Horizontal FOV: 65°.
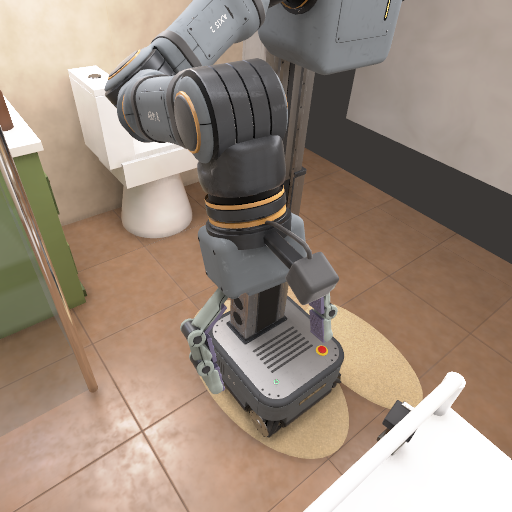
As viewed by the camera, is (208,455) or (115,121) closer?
(208,455)

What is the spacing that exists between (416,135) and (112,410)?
315.5 cm

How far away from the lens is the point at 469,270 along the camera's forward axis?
7.709ft

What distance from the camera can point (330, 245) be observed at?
245.9cm

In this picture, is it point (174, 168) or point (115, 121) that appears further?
point (174, 168)

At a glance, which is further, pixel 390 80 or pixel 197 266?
pixel 390 80

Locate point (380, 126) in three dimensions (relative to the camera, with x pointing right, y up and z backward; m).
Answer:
(1.144, 1.190, -3.718)

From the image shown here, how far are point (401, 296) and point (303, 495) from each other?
1.15 m

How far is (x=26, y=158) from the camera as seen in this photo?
4.837 ft

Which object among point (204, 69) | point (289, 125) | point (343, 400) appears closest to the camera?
point (204, 69)

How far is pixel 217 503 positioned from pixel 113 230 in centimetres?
164.9

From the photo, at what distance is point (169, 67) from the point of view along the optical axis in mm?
541

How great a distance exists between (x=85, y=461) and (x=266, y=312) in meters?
0.84

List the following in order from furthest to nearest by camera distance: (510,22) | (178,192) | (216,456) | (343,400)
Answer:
(510,22), (178,192), (343,400), (216,456)

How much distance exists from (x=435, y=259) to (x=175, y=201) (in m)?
1.58

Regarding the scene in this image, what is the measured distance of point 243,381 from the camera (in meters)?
1.46

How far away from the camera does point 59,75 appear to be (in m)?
2.01

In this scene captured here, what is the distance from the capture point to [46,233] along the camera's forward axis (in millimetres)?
1682

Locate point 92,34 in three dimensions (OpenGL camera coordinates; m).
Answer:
(-0.810, 1.097, -2.004)

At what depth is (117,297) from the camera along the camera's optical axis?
6.727 feet

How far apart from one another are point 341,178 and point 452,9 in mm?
1399

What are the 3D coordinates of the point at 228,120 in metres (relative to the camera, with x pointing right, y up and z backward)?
(-0.017, 0.086, -0.257)

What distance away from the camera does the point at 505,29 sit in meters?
2.67
